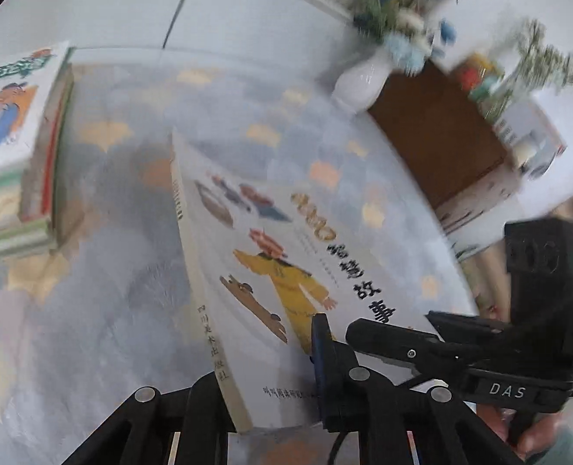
Prompt: depth of the spot at x=410, y=177
A) 54.8 cm
B) 110.8 cm
Response: A)

Prompt: is the spot at x=323, y=168 more distant from the lens than the spot at x=292, y=440
A) Yes
B) No
Response: A)

Prompt: Quick one: depth of the spot at x=337, y=394?
A) 7.3 cm
B) 16.4 cm
C) 11.0 cm
Response: A)

Prompt: The spot at x=255, y=71 is how far from the camera?
A) 180.9 cm
B) 377.4 cm
C) 86.7 cm
D) 41.5 cm
Response: D)

Prompt: The spot at x=225, y=92 nearer to the lens than the spot at x=441, y=360?
A) Yes
B) No
Response: B)

